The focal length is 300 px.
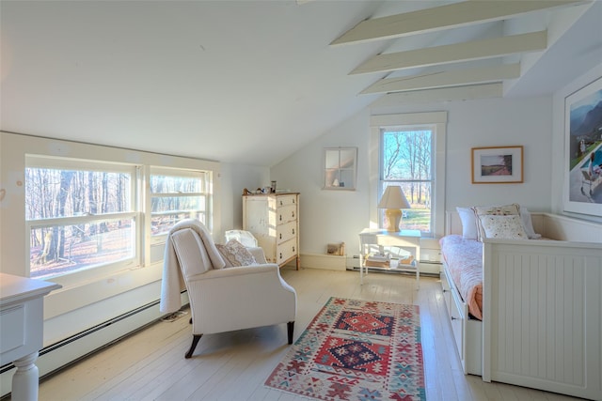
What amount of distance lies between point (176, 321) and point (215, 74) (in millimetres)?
2155

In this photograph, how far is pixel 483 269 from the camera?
1.91m

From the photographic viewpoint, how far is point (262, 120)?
3137 millimetres

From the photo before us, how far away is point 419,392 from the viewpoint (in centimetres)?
181

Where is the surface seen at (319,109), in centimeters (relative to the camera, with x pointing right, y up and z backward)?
(22, 108, -360)

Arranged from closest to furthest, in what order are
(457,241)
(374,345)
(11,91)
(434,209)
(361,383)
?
1. (11,91)
2. (361,383)
3. (374,345)
4. (457,241)
5. (434,209)

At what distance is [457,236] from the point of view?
378 cm

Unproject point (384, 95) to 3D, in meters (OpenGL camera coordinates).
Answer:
(1.17, 1.48, -4.25)

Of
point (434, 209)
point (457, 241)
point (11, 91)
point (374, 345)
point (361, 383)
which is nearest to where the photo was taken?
point (11, 91)

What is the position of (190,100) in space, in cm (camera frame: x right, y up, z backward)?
(-82, 74, -224)

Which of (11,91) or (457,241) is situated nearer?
(11,91)

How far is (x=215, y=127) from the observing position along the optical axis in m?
2.80

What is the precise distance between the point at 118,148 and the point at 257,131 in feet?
4.52

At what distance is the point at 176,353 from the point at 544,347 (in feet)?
7.98

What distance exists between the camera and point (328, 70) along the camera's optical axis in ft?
9.23

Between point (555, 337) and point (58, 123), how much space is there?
3.27 metres

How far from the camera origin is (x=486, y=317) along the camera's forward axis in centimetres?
191

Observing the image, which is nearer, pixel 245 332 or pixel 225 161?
pixel 245 332

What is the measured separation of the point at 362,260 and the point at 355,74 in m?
2.21

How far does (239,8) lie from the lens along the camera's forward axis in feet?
5.51

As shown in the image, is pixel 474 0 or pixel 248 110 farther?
pixel 248 110

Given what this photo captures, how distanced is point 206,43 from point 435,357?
8.56 feet

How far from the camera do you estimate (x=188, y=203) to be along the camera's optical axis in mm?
3357
